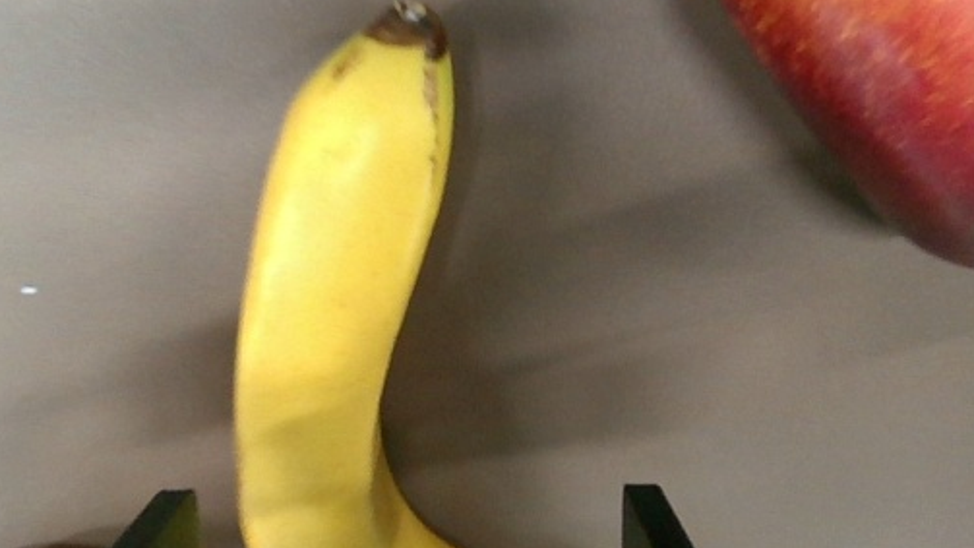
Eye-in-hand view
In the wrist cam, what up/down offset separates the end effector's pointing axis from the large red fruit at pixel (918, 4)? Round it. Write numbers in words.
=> up by ten centimetres
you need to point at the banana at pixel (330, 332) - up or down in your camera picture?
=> up
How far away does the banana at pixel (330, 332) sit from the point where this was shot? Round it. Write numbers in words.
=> fifteen centimetres
